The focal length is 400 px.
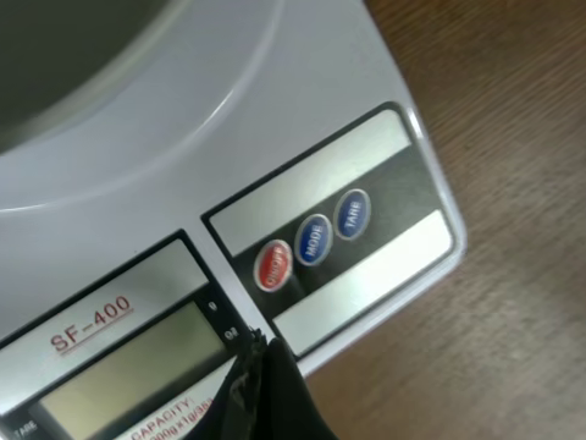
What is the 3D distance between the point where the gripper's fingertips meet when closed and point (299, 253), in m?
0.035

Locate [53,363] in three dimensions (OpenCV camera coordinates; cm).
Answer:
(-6.5, 3.9, 10.3)

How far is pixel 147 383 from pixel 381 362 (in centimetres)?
8.4

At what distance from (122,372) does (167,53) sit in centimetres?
8.7

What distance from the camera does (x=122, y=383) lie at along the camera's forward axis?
110mm

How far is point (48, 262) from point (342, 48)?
0.100m

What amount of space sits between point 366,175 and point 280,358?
6.4cm

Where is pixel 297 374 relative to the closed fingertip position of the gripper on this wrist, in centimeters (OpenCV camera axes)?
(0.7, -0.4, -1.9)

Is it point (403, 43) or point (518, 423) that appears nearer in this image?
point (403, 43)

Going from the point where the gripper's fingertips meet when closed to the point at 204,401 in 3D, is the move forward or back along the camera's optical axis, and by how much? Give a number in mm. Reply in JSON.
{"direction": "forward", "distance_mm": 23}

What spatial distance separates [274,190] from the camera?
0.115 m

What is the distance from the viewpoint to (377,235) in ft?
0.417

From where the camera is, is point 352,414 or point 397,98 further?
point 352,414

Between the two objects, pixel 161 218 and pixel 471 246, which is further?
pixel 471 246

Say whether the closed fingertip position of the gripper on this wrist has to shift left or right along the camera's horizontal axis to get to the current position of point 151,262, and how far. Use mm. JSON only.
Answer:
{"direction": "left", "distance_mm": 33}

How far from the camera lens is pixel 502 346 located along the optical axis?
0.162 metres

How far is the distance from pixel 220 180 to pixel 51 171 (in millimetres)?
42

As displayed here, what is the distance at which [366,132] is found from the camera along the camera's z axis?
0.396 ft

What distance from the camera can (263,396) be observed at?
67mm

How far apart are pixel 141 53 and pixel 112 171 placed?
30 millimetres

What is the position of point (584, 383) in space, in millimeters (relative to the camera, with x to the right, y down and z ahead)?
(123, 69, 173)

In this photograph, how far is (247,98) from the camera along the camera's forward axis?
4.30 inches

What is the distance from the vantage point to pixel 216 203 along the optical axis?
11.0 centimetres

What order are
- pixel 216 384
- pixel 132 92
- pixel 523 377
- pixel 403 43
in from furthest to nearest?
pixel 523 377
pixel 403 43
pixel 216 384
pixel 132 92

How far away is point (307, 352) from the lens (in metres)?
0.126

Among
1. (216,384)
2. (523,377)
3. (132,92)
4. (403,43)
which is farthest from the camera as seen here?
(523,377)

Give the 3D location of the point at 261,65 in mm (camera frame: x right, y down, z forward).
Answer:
(-9, -43, 109)
